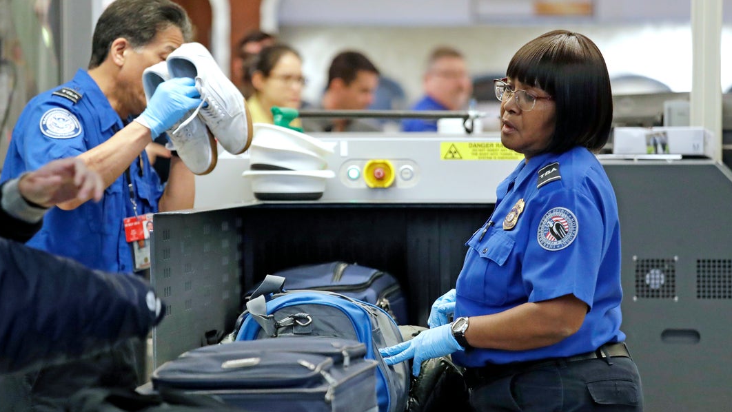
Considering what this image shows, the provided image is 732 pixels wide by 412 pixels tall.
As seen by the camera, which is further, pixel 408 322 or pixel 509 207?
pixel 408 322

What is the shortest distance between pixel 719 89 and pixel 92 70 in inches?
74.9

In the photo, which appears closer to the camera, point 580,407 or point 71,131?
point 580,407

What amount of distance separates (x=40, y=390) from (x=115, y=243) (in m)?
1.13

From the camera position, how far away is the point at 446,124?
7134mm

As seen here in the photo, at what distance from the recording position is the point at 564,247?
3.44 meters

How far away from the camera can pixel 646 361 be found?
5093 millimetres

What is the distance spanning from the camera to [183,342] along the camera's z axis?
446cm

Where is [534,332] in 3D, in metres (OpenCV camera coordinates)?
(0.31, 0.24, 3.49)

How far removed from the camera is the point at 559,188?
11.5ft

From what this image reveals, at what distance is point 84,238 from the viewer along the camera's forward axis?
461 centimetres

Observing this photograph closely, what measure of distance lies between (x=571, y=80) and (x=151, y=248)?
1.10m

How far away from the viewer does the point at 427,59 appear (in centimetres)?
1609

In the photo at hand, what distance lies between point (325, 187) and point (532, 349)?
1.84 metres

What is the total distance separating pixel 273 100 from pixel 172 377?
208 inches

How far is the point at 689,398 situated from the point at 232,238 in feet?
4.34

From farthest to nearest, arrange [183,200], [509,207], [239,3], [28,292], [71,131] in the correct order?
[239,3] → [183,200] → [71,131] → [509,207] → [28,292]

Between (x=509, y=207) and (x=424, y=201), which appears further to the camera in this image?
(x=424, y=201)

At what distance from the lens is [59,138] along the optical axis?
453 cm

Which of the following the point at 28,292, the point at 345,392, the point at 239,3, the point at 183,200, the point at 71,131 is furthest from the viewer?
the point at 239,3

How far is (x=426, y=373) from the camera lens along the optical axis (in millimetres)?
4640

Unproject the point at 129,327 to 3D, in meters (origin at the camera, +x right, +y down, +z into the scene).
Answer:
(-0.36, 0.19, 2.87)

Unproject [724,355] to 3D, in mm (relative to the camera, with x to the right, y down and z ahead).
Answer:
(957, 398, 5005)
